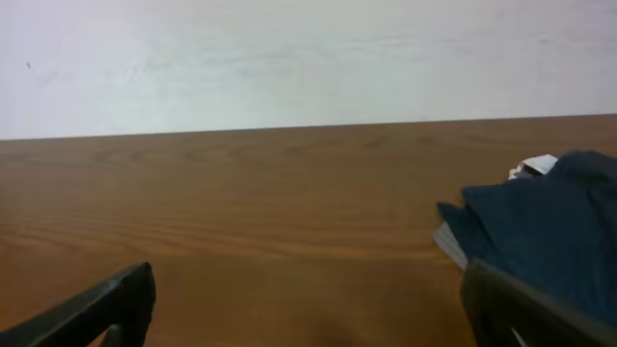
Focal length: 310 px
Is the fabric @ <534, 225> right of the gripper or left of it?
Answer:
In the photo, the fabric @ <534, 225> is found to the right of the gripper.
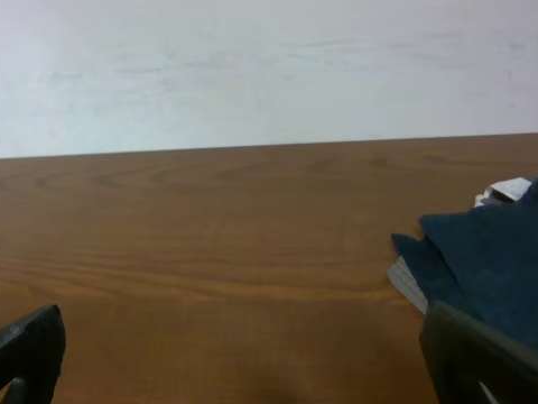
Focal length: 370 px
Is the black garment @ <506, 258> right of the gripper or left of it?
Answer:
In the photo, the black garment @ <506, 258> is found to the right of the gripper.
